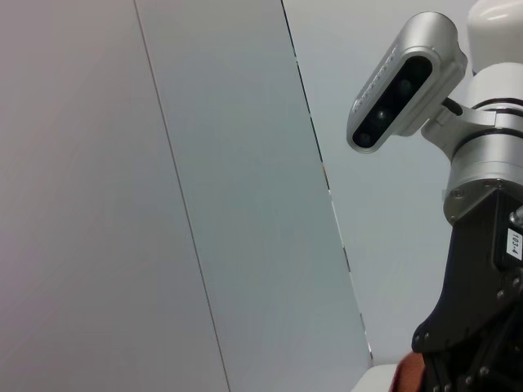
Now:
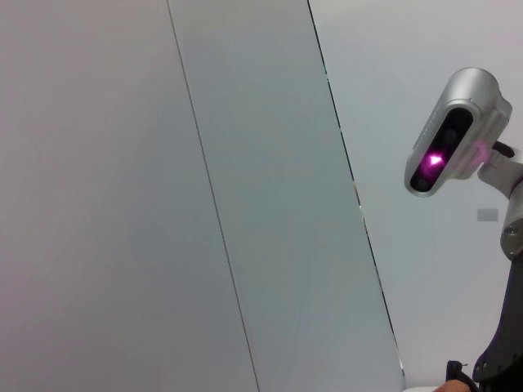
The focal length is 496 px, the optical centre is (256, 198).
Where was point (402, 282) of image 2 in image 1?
[370, 266]
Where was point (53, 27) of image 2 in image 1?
out of view
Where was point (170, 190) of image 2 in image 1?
[132, 173]
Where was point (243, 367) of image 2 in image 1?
[209, 351]
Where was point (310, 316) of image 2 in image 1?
[278, 300]
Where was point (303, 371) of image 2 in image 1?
[270, 354]
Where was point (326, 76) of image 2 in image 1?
[295, 59]
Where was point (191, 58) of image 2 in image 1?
[154, 38]
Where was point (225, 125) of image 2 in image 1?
[190, 107]
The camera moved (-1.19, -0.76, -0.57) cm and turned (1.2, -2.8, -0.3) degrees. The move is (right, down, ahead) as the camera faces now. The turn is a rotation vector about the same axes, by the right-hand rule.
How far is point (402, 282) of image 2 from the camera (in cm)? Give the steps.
In image 1: (370, 266)
Lens distortion: small
With the camera's turn undone = (370, 266) rotated by (-1.2, 2.8, 0.3) degrees = (396, 278)
Shift in x = 396 - 402 = -6 px, too small to triangulate
Depth: about 86.8 cm
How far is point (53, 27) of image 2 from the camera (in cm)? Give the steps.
In image 1: out of view, so can't triangulate
Depth: about 45.1 cm
